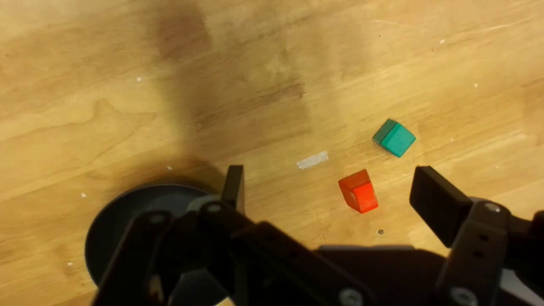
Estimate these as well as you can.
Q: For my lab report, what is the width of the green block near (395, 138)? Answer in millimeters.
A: About 43 mm, judging by the image.
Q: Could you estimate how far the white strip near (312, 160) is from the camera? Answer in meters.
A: Depth: 0.388 m.
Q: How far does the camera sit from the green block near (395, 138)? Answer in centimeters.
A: Maybe 38.2 cm.
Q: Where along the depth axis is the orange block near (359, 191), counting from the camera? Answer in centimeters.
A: Roughly 38.3 cm from the viewpoint.
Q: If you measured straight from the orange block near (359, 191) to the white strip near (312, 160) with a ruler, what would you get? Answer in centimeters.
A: About 6.9 cm apart.
